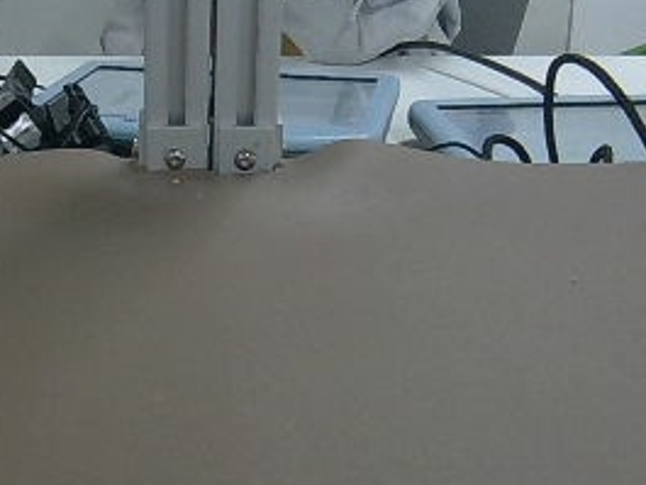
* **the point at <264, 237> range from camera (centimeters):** 47.3
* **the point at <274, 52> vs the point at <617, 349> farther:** point at <274, 52>
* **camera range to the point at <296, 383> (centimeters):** 36.0
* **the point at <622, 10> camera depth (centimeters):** 189.6
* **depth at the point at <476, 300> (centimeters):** 42.6
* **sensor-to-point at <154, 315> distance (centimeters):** 39.8
